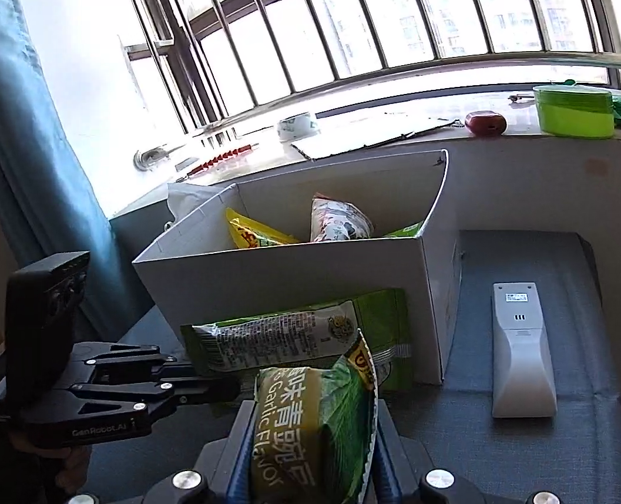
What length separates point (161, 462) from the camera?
0.245m

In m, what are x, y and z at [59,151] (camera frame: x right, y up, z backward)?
(-0.517, 0.238, -0.608)

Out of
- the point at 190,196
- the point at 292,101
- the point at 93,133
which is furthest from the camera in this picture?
the point at 292,101

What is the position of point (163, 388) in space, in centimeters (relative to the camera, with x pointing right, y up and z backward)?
(-9.0, -8.0, -19.5)

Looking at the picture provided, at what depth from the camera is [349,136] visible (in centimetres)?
54.8

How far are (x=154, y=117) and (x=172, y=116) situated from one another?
2.89 inches

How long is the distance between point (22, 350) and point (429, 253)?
242 millimetres

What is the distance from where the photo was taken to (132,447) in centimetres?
26.7

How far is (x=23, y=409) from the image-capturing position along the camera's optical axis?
146mm

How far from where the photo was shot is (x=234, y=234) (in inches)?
14.62

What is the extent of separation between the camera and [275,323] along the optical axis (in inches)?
8.68

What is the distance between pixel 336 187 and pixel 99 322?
64.1 cm

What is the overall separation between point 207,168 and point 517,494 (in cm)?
83.3

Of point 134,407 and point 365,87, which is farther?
point 365,87

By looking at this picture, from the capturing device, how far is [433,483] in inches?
2.45

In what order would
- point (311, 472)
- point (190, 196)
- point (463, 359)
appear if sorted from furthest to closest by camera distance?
point (190, 196) > point (463, 359) > point (311, 472)

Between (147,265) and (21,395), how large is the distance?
18.8 cm

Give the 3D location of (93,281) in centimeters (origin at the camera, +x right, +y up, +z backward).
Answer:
(-46.5, -4.5, -67.6)

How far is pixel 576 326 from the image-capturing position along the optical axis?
238 mm

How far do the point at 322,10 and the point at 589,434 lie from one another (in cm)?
94.8

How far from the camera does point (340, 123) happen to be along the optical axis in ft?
2.492

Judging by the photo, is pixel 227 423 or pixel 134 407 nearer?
pixel 134 407
